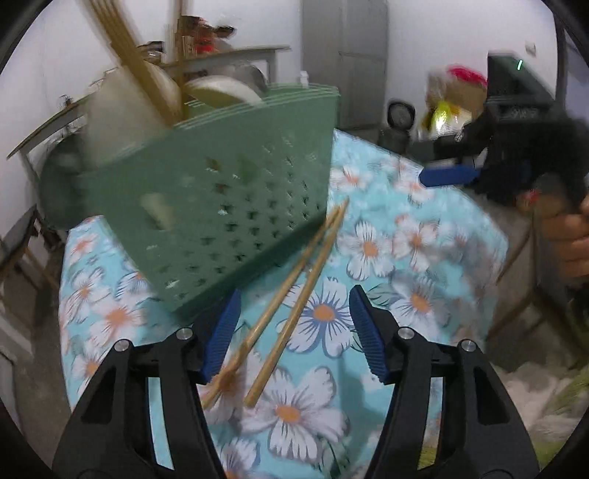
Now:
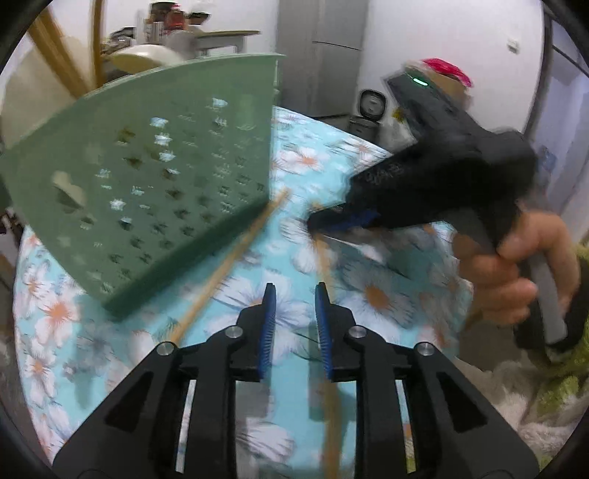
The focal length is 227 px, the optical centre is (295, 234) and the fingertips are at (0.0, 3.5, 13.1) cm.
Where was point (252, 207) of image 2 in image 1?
[310, 224]
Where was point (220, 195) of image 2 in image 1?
[286, 214]
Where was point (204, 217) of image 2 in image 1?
[273, 233]
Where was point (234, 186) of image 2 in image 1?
[298, 206]
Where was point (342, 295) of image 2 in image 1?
[391, 299]
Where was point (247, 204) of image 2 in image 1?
[306, 222]
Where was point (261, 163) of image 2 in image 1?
[322, 187]
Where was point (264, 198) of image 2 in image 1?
[320, 215]
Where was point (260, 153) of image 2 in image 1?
[321, 178]
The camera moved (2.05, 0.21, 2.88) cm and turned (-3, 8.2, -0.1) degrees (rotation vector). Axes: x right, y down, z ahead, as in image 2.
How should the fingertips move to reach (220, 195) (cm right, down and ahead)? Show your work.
Match in image 1: (286, 214)
Lens distortion: too large to triangulate
Depth by eye ~ 15.6 cm
Right of the camera ~ -5.5 cm
Down from the camera ~ -2.9 cm
From the fingertips = (right, down, depth) - fingertips = (-5.5, -2.9, 15.6) - (0.0, 3.5, 13.1) = (-5.5, -6.4, 2.5) cm
Between the fingers? no
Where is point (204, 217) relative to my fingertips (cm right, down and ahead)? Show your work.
Match in image 1: (273, 233)
Lens distortion: too large to triangulate
Depth by eye ~ 15.5 cm
Right of the camera ~ -6.6 cm
Down from the camera ~ -1.2 cm
From the fingertips = (right, down, depth) - fingertips = (-6.6, -1.2, 15.5) - (0.0, 3.5, 13.1) = (-6.6, -4.7, 2.4) cm
Between the fingers? no
